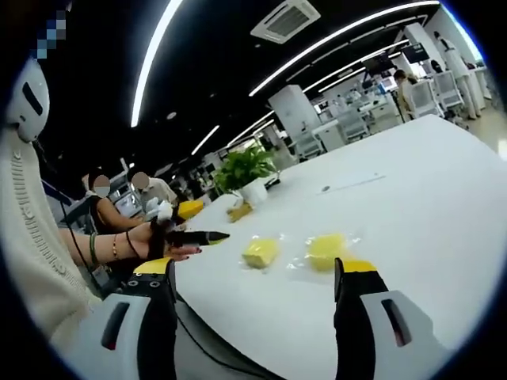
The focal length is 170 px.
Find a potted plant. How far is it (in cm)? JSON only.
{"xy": [240, 173], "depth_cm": 84.4}
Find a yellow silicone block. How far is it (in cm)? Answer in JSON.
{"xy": [263, 251], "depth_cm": 40.9}
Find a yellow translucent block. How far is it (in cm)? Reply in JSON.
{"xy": [326, 247], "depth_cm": 29.0}
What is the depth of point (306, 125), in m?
5.164
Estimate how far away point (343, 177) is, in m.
0.613
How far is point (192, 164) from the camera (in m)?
5.516
